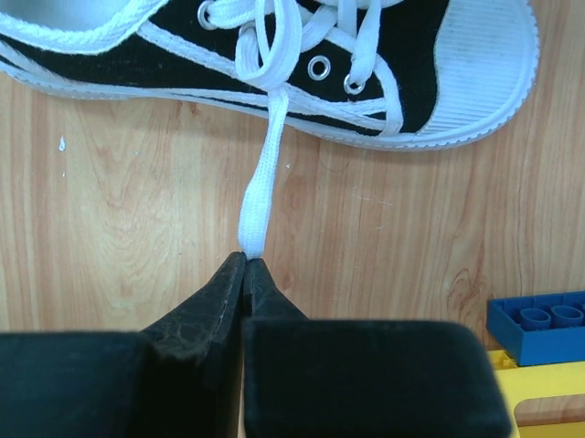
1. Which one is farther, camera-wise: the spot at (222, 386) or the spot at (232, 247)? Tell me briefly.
The spot at (232, 247) is deeper.
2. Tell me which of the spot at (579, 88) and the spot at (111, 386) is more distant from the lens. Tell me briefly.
The spot at (579, 88), I'd say.
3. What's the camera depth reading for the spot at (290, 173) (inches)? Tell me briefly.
I'd say 8.2 in.
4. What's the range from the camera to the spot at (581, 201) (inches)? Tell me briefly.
The depth is 8.6 in.
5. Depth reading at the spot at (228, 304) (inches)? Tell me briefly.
Depth: 3.8 in.
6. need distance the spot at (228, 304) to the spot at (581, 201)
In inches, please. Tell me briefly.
8.4 in or so.
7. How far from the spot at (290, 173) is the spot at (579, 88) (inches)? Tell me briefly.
6.0 in
